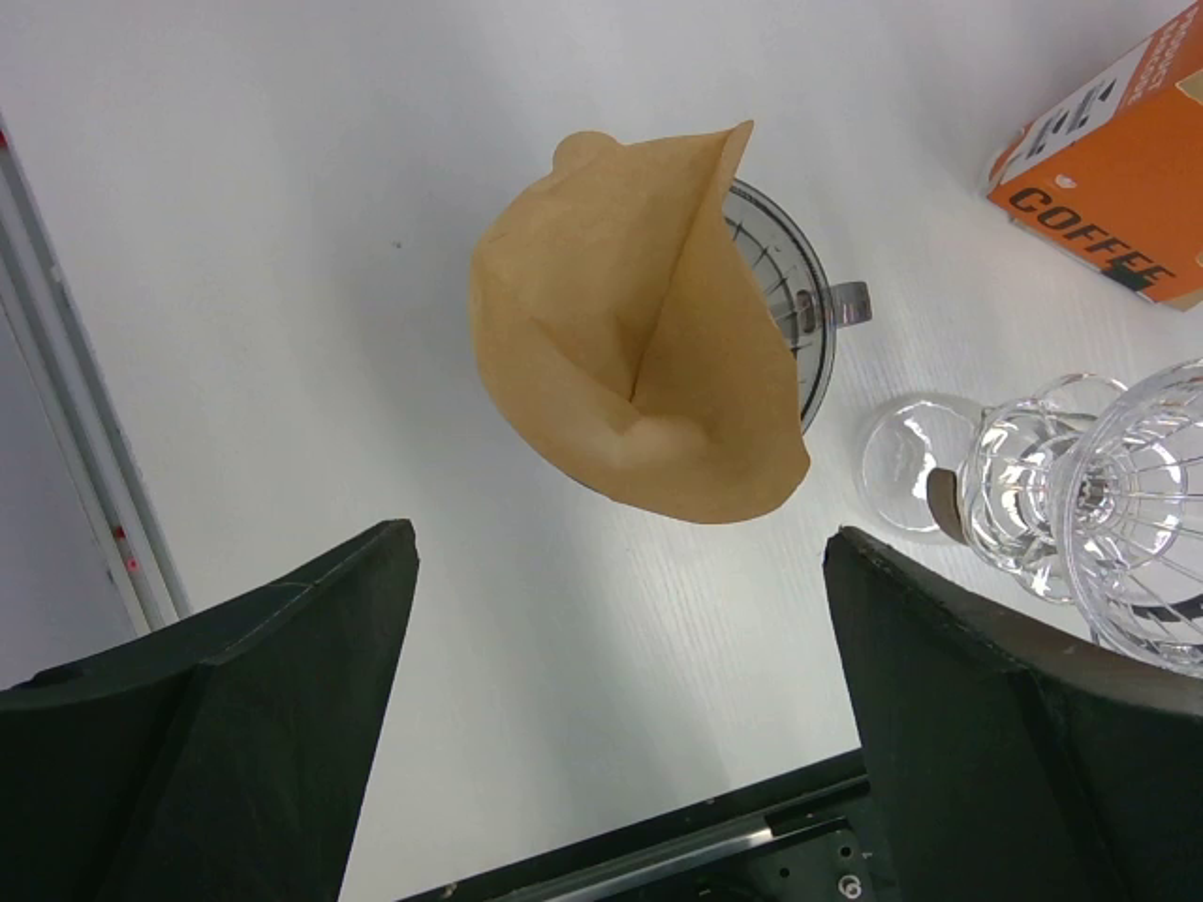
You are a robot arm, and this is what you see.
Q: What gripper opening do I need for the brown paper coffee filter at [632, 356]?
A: about 8.0 cm
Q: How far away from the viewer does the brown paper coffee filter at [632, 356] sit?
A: about 27.4 cm
